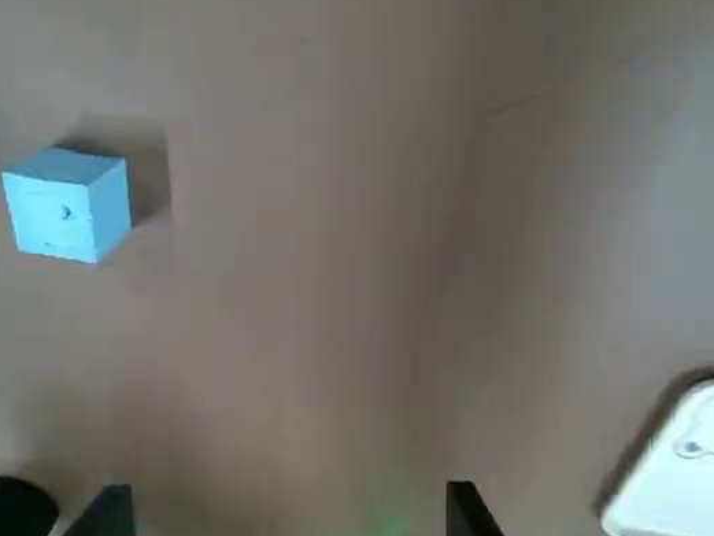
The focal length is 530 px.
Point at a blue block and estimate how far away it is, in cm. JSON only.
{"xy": [67, 198], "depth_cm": 35.7}
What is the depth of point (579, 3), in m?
0.300
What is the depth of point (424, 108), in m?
0.344
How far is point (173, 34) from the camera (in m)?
0.340
